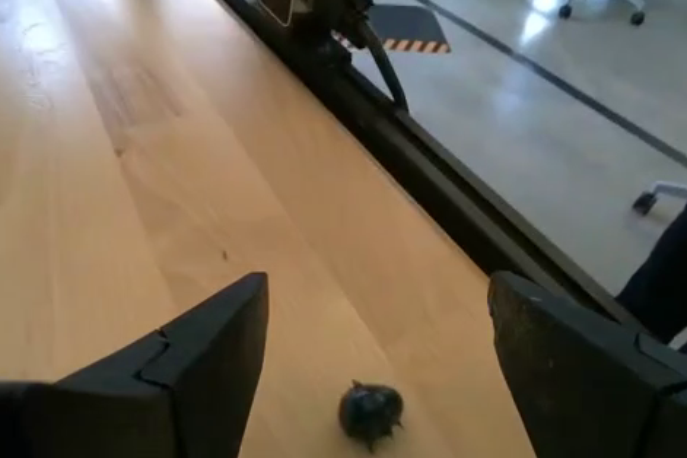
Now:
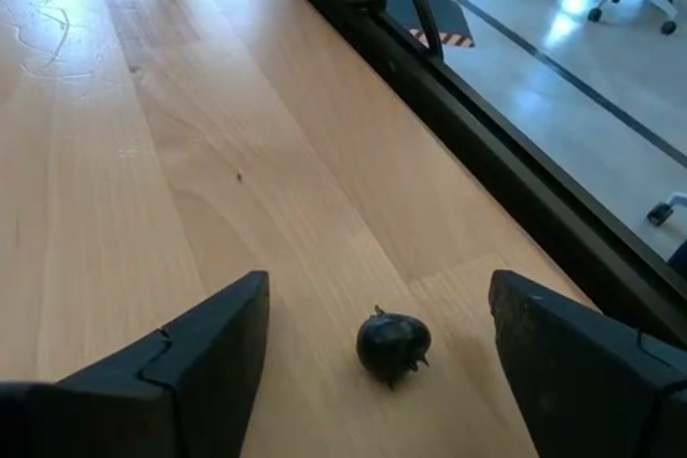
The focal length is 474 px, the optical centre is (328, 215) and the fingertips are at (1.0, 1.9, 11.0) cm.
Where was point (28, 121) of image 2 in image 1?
[26, 217]
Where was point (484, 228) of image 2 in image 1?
[453, 283]
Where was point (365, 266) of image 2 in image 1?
[344, 334]
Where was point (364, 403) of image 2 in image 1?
out of view
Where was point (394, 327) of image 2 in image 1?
[370, 399]
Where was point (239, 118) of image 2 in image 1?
[222, 195]
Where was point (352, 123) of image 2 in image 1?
[326, 188]
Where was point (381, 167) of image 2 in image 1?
[355, 231]
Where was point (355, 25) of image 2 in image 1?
[324, 83]
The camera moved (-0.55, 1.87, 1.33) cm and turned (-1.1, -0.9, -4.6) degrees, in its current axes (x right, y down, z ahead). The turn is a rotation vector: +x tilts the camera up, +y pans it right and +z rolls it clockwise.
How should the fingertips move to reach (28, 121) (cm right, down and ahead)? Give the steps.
In image 1: (26, 217)
Lens distortion: small
Without the rotation = (26, 217) rotated by (1.1, 0.9, 4.6) degrees = (37, 184)
Shift in y = 184 - 121 = 63 px
Pixels from centre = 184 - 215 = -31 px
Depth = (focal length * move down - pixels from centre * move ahead) / shift = (474 * 1.87 - (-31) * 1.33) / 63 = (886.38 - (-41.23)) / 63 = 927.61 / 63 = 14.7 cm
Right of the camera = (x - centre x) * depth / focal length = (28 - 328) * 14.7 / 474 = -9.3 cm
Down from the camera = (y - centre y) * depth / focal length = (121 - 215) * 14.7 / 474 = -2.9 cm
From the fingertips = (right, down, depth) - fingertips = (-9.3, -2.9, 14.7) - (1.0, 1.9, 11.0) = (-10.3, -4.8, 3.7) cm
Is that point where the fingertips would close? no
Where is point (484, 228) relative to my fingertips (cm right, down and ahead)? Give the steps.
In image 1: (453, 283)
Lens distortion: small
Without the rotation = (453, 283) rotated by (1.1, 0.9, 4.6) degrees = (455, 284)
Shift in y = 284 - 228 = 56 px
Pixels from centre = 284 - 215 = 69 px
Depth = (focal length * move down - pixels from centre * move ahead) / shift = (474 * 1.87 - 69 * 1.33) / 56 = (886.38 - 91.77) / 56 = 794.61 / 56 = 14.2 cm
Right of the camera = (x - centre x) * depth / focal length = (484 - 328) * 14.2 / 474 = 4.7 cm
Down from the camera = (y - centre y) * depth / focal length = (228 - 215) * 14.2 / 474 = 0.4 cm
From the fingertips = (right, down, depth) - fingertips = (4.7, 0.4, 14.2) - (1.0, 1.9, 11.0) = (3.7, -1.5, 3.2) cm
Is that point where the fingertips would close? no
